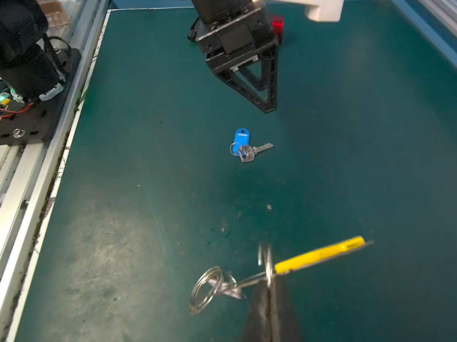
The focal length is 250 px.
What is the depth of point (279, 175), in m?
0.360
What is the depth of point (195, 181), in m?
0.345
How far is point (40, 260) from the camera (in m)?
0.277
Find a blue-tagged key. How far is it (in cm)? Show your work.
Location: (242, 136)
Endpoints: (236, 156), (245, 128)
Size in pixels = √((245 - 236)² + (156 - 128)²) = 29 px
Physical size ≈ 4.8 cm
Distance from the camera = focal length · physical size / size in pixels = 250 · 4.8 / 29 = 41.4 cm
